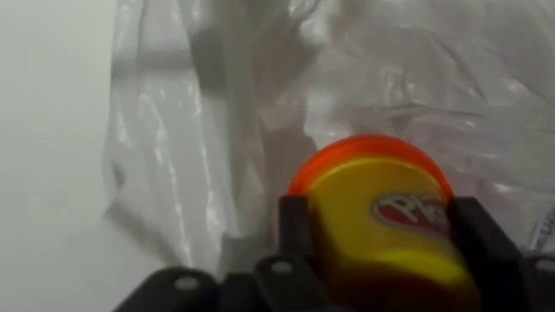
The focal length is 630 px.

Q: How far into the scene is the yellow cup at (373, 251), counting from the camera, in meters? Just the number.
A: 0.14
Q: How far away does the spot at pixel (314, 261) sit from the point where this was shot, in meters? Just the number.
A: 0.14
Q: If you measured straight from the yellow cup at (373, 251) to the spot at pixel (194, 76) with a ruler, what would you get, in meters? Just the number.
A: 0.06
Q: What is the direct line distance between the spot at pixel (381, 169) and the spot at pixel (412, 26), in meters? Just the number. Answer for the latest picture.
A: 0.06
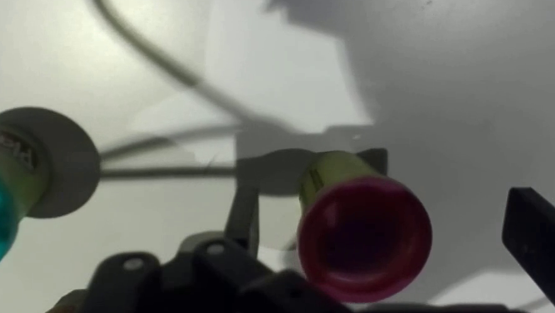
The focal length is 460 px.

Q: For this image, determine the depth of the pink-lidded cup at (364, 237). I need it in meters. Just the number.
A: 0.18
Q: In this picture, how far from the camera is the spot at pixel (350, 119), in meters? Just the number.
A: 0.21
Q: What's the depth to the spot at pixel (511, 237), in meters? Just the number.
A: 0.15
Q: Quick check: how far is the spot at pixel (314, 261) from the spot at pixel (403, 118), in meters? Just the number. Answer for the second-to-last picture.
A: 0.09
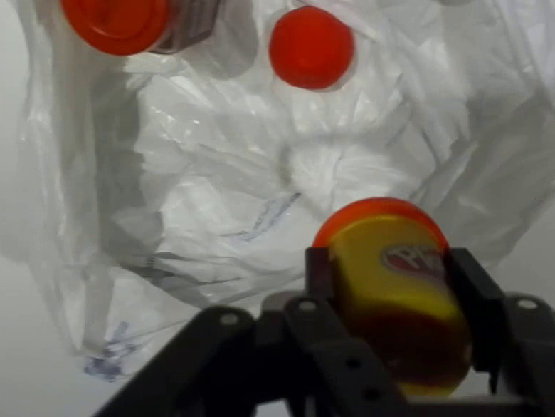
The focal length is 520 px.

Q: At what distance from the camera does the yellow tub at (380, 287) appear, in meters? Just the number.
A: 0.14
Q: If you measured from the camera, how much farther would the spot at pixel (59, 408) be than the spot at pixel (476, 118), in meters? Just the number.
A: 0.15
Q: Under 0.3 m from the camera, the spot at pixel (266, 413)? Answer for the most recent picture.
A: no
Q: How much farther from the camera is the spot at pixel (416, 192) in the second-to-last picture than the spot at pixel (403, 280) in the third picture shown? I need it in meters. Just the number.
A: 0.09
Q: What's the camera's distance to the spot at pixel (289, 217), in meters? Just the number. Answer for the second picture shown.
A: 0.23
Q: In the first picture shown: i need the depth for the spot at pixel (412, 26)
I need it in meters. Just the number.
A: 0.20
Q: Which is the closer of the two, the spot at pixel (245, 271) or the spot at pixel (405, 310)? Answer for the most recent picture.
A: spot at pixel (405, 310)
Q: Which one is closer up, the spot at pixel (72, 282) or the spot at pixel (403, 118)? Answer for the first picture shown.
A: spot at pixel (403, 118)
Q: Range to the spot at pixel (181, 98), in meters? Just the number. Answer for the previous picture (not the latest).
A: 0.21
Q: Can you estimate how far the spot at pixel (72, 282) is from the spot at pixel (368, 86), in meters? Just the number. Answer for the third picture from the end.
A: 0.15
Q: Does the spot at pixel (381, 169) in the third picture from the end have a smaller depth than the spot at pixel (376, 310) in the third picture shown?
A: no
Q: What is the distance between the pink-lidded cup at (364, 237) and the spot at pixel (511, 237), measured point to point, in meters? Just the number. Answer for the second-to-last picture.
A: 0.05
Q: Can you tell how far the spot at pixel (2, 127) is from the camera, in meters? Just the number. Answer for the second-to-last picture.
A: 0.20
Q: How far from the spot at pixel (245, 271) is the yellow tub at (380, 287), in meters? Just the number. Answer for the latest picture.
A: 0.23
